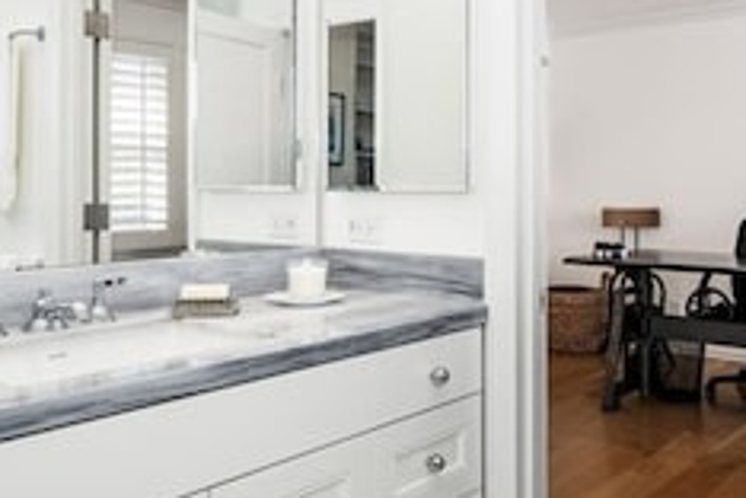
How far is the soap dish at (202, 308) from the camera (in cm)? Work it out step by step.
Opposite edges: (172, 310), (240, 307)
Actual size ≈ 14.7 cm
Size in pixels = √((240 - 172)² + (310 - 307)²) = 68 px
Focal length ≈ 790 px
Distance from the camera = focal length · actual size / size in pixels = 790 · 14.7 / 68 = 170.8 cm
